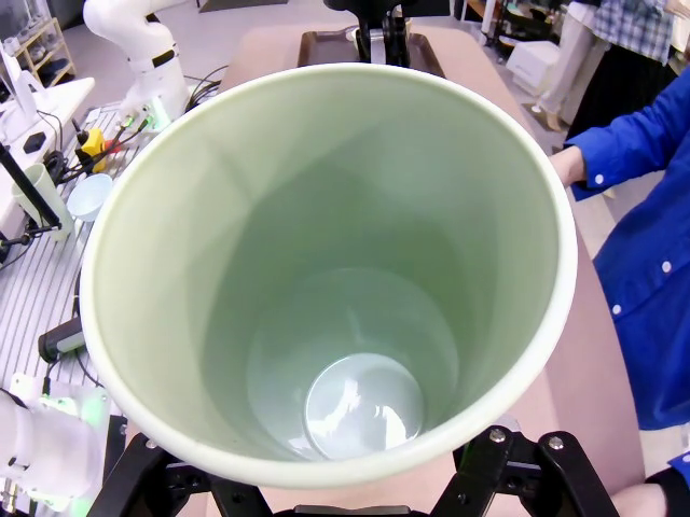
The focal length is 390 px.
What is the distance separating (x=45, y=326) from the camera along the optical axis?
0.561 meters

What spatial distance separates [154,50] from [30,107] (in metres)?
0.391

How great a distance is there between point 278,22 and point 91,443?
10.842 ft

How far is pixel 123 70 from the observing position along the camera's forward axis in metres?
2.451

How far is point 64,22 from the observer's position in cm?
318.9

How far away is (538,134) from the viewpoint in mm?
2048

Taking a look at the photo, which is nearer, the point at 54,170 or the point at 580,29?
the point at 54,170

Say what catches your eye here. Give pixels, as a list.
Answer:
- cup (335, 280)

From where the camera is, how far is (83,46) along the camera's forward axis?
2.871m

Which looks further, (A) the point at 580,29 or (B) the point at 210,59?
(B) the point at 210,59

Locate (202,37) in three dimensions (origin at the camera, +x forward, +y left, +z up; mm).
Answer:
(2690, 1218, 1905)

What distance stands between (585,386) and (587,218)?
164.4 centimetres

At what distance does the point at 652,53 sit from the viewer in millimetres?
1037

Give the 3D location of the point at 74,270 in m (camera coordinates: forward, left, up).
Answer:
(0.628, 0.531, -0.007)

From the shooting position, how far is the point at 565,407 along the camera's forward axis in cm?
37.6

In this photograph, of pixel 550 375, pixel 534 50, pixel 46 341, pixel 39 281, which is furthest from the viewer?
pixel 534 50

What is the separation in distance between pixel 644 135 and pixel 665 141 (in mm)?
36

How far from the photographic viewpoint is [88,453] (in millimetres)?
432
